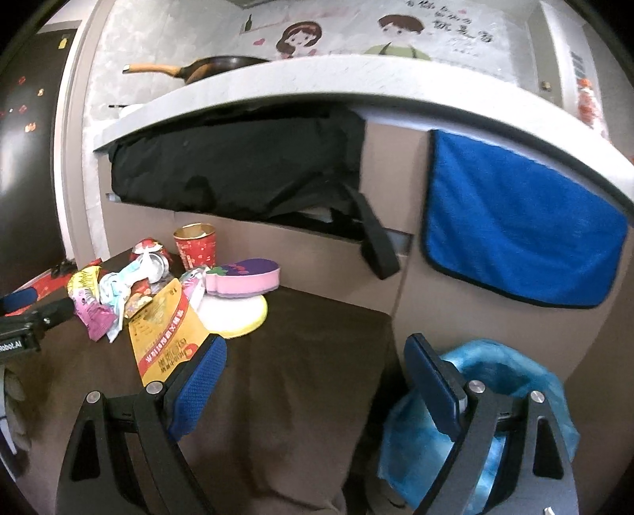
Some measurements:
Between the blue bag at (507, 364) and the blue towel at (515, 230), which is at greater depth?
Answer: The blue bag.
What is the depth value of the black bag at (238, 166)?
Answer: About 12.7 inches.
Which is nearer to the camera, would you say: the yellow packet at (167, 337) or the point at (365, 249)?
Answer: The yellow packet at (167, 337).
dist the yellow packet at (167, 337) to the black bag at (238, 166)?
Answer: About 9.9 inches.
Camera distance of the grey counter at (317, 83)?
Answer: About 8.9 inches.
